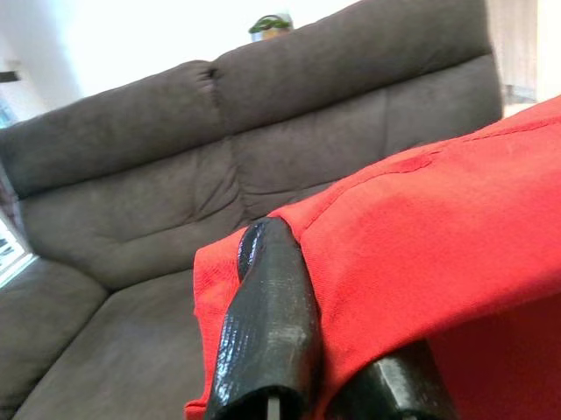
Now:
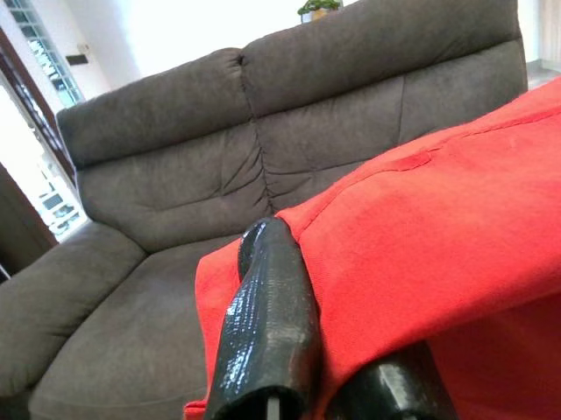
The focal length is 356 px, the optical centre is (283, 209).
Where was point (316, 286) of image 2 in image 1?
on the gripper
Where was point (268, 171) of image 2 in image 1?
[247, 191]
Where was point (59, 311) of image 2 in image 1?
[1, 378]
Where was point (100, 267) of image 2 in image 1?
[54, 314]
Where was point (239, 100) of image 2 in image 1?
[213, 116]
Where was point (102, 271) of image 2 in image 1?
[57, 319]
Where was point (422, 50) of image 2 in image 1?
[404, 62]
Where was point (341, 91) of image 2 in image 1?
[323, 105]
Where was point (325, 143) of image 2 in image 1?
[309, 160]
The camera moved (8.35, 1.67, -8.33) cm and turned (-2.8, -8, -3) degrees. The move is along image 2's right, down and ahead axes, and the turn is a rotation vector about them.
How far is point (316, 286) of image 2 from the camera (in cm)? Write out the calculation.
Same point in image 1: it moves with the camera, so can't triangulate
Estimated depth ~ 6.2 cm
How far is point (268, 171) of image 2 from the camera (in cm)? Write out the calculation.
Same point in image 1: (247, 191)
Lens distortion: small
Without the rotation = (247, 191) rotated by (2.8, 8, 3) degrees = (298, 173)
Shift in x = 298 - 268 = 30 px
Pixels from centre = 298 - 283 = 15 px
Depth = (focal length * move right - pixels from centre * move ahead) / shift = (356 * 8.35 - 15 * (-8.33)) / 30 = (2972.6 - (-124.95)) / 30 = 3097.55 / 30 = 103.3 cm
